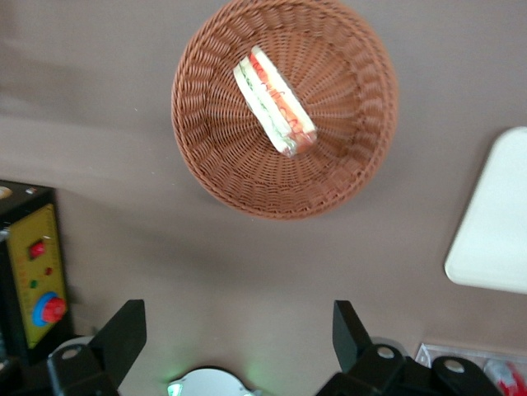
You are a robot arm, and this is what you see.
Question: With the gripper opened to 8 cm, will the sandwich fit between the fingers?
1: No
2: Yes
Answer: 2

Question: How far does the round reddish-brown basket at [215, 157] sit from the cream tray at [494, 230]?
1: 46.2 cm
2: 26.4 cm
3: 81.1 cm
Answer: 1

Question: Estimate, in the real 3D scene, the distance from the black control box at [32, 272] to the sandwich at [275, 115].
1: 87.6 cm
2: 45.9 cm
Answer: 2

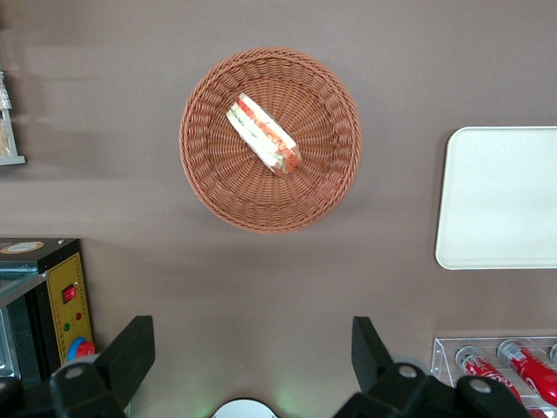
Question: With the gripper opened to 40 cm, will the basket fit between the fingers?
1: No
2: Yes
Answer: 2

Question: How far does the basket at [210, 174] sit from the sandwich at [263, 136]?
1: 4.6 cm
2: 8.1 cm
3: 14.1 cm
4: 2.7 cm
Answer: 3

